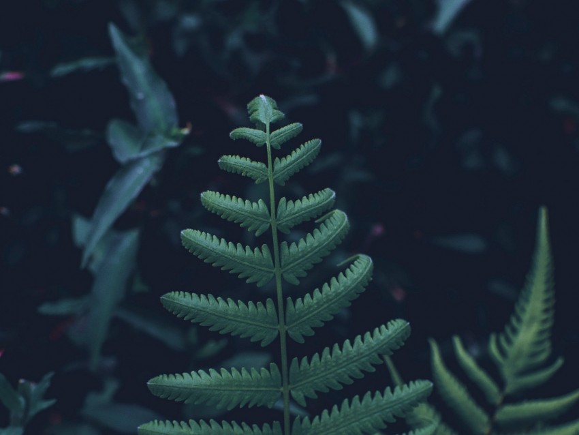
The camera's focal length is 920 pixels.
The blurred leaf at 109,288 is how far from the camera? It's 53 centimetres away.
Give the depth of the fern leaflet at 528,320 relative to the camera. That's 48 centimetres.
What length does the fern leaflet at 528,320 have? Best guess, 10 centimetres.
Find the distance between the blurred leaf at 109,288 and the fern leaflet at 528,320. The distance is about 24 centimetres.
